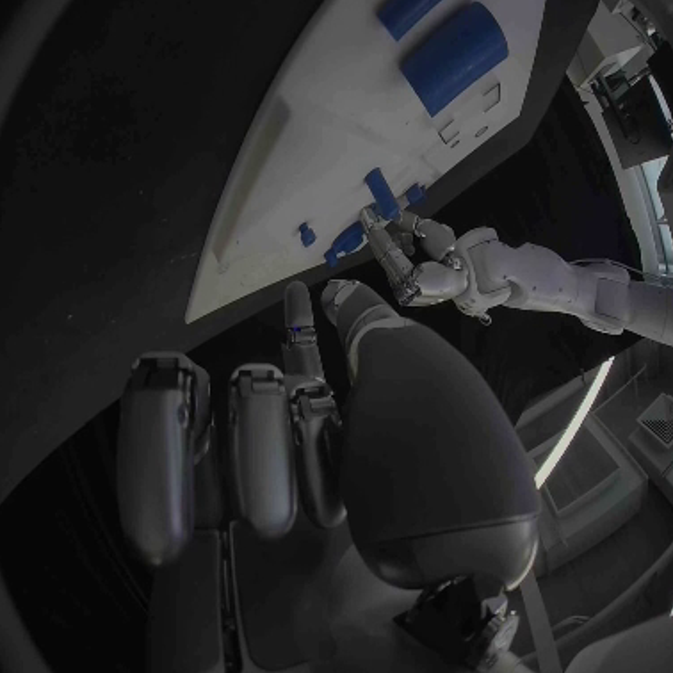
Question: What's the range from the camera to the spot at (248, 97)?
Answer: 87mm

Question: Tell me if the spot at (243, 175) is beyond 260mm from the camera. True or false?
Answer: False

Question: dist the spot at (244, 139) to the spot at (243, 175)?
Answer: 16mm

Question: From the camera, how far is the spot at (234, 154)?
Answer: 113mm

Question: Camera-to-spot at (323, 207) range?
Answer: 195mm

